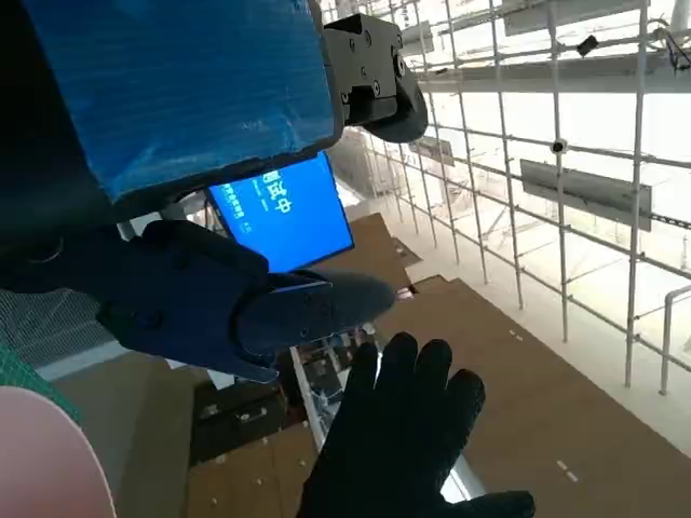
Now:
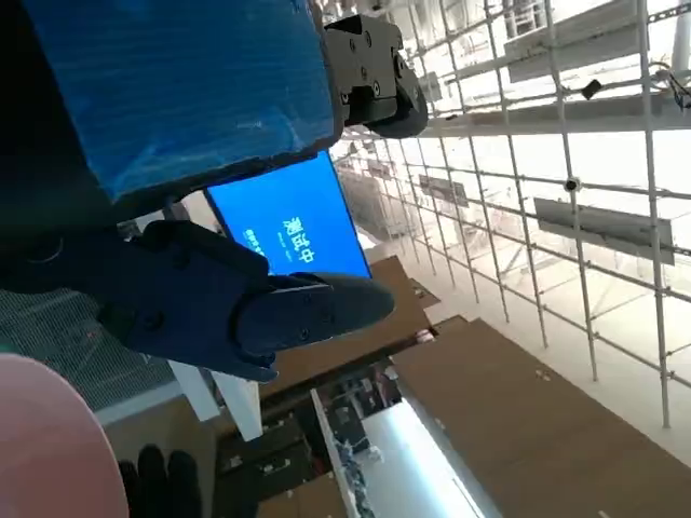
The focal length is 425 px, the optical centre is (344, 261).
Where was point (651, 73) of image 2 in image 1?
[649, 32]
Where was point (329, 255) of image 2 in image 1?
[307, 205]
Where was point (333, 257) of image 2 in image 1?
[310, 208]
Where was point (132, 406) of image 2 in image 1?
[103, 353]
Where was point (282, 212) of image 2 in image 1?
hidden
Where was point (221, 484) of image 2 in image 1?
[199, 430]
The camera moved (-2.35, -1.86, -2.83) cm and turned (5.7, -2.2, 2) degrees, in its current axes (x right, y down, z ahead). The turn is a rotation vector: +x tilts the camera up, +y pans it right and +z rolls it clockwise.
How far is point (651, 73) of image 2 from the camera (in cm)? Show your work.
In image 1: (649, 32)
Lens distortion: small
With the camera's turn undone = (649, 32) rotated by (-5.7, 2.2, -2) degrees = (651, 68)
Shift in y = 68 - 73 = -5 px, too small to triangulate
Depth by eye ≈ 228.8 cm
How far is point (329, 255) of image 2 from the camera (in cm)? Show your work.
In image 1: (307, 205)
Lens distortion: small
With the camera's turn undone = (307, 205) rotated by (-5.7, 2.2, -2) degrees = (322, 249)
Shift in x = 322 - 329 = -7 px, too small to triangulate
Depth by eye ≈ 138.8 cm
